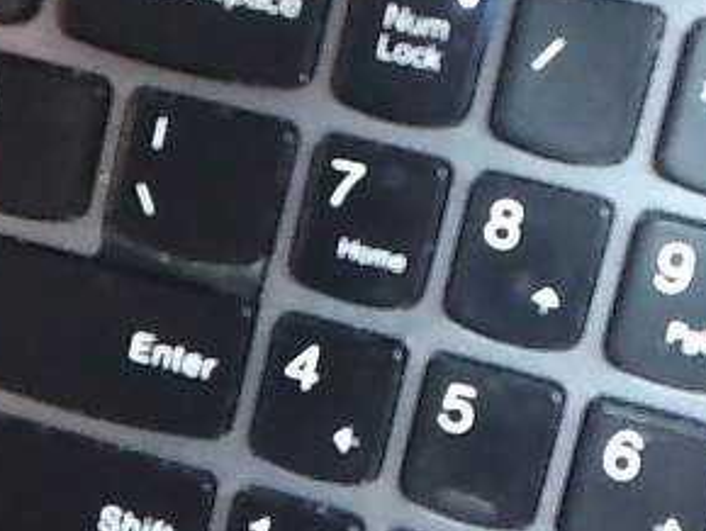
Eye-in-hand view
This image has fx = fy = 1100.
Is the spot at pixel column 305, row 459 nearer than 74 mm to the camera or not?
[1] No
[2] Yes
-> 1
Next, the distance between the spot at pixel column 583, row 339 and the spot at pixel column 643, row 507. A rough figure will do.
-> 17 mm
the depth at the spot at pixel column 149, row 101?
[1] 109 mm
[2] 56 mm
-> 1
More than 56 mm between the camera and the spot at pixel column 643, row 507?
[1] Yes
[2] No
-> 1
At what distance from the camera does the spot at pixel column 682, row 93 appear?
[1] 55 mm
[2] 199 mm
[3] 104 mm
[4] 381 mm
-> 3
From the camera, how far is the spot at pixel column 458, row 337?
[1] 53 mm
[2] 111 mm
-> 2
